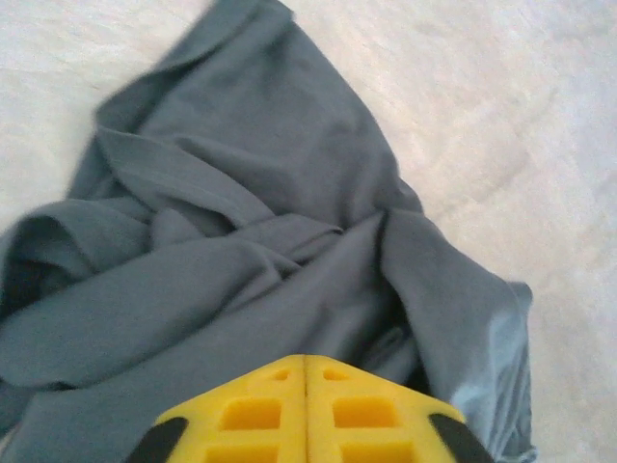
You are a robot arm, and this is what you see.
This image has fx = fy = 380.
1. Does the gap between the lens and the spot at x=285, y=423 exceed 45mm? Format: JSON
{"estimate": true}
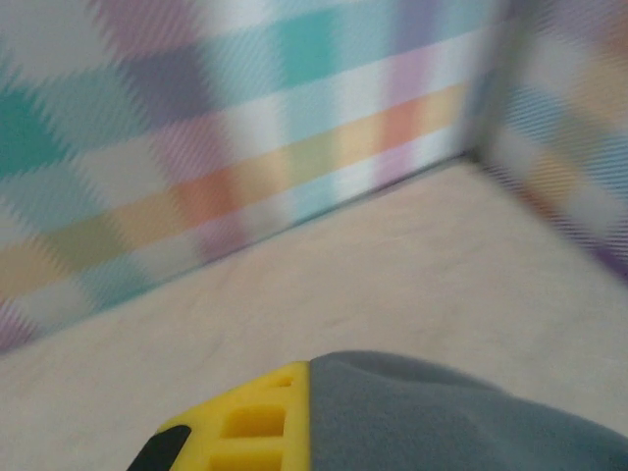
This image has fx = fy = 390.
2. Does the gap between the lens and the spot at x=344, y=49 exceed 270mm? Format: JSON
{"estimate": true}
